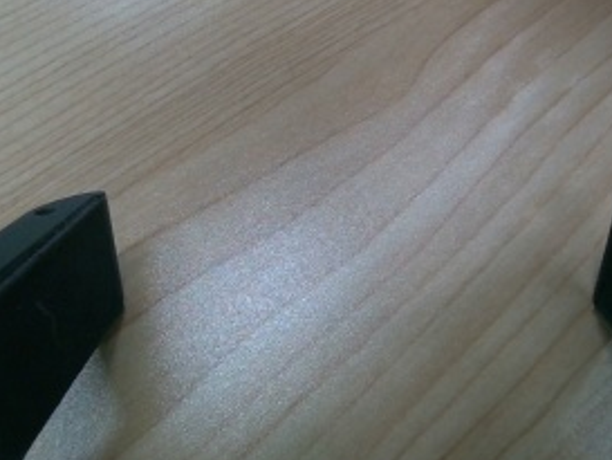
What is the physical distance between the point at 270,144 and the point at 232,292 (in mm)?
35

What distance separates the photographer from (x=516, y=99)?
0.380 feet

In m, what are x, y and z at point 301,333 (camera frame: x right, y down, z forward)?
(-0.001, 0.020, 0.096)

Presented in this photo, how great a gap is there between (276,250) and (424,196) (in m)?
0.035

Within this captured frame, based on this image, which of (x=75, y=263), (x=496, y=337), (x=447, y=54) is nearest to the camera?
(x=75, y=263)

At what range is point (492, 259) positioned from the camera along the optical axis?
0.101 metres

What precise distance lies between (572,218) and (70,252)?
98 mm

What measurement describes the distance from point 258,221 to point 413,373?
0.145 ft

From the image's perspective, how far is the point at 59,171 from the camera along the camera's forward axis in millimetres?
111

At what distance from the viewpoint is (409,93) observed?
117 millimetres

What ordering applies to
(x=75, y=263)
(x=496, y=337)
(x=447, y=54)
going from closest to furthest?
(x=75, y=263) < (x=496, y=337) < (x=447, y=54)

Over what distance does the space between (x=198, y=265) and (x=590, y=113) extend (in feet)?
0.324

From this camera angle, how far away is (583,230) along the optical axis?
0.103 m

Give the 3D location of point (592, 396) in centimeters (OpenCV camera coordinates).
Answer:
(5.5, 3.2, 9.1)

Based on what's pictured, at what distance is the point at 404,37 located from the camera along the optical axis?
12.3 centimetres

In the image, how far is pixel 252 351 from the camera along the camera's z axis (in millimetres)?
95

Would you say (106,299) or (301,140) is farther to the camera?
(301,140)

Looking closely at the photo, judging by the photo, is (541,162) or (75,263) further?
(541,162)

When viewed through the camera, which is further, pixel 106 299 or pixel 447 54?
pixel 447 54

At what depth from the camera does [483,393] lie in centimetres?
9.1

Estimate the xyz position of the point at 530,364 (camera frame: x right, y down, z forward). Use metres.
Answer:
(0.044, 0.026, 0.093)

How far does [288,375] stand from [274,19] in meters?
0.089

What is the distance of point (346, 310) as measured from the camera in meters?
0.098
